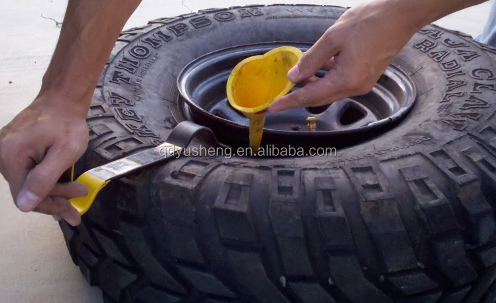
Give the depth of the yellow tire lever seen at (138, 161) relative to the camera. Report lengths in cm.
90.5 centimeters
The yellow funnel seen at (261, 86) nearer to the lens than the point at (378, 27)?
No
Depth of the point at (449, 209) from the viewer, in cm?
86.5 centimeters
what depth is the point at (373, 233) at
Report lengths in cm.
84.6 centimeters
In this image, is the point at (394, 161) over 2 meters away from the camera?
No
